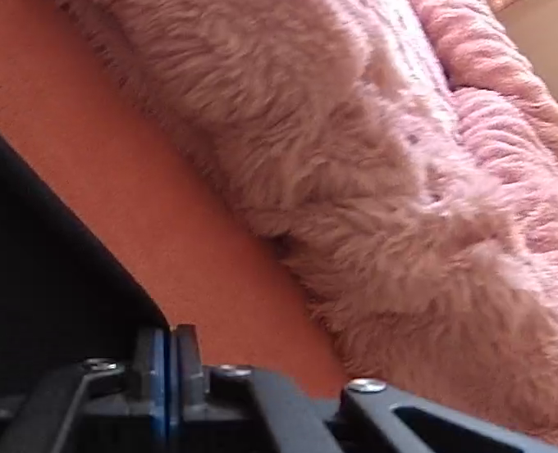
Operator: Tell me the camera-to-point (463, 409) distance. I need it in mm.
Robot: About 312 mm.
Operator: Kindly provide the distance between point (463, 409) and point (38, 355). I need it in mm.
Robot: About 234 mm.
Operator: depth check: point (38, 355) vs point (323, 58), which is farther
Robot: Point (323, 58).
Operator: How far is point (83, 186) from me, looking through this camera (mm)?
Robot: About 209 mm.
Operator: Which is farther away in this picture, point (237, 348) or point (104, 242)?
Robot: Point (237, 348).
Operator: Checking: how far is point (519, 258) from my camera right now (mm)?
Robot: About 330 mm.
